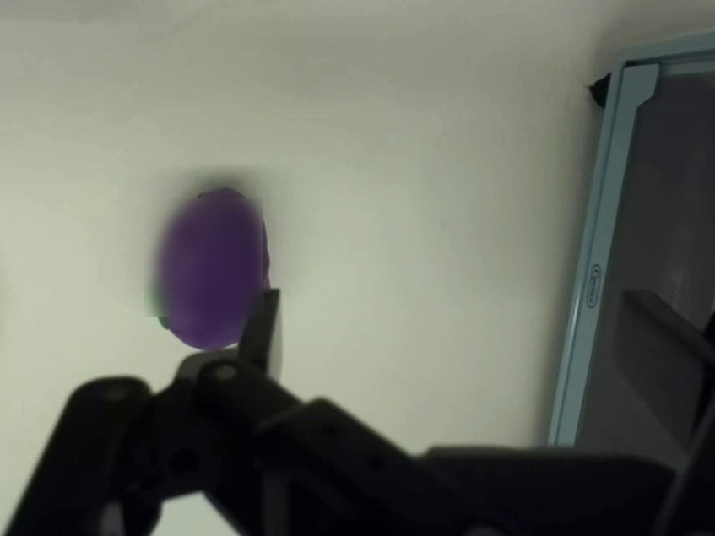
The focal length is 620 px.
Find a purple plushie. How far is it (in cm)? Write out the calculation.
Pixel: (213, 250)
Edges: (158, 269), (268, 269)
Size in the image = 268 - 158 = 110 px
True size ≈ 5.7 cm
Distance = focal length × true size / size in the image = 620 × 5.7 / 110 = 32.1 cm
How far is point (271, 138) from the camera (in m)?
0.368
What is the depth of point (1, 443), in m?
0.386
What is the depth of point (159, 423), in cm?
11.0
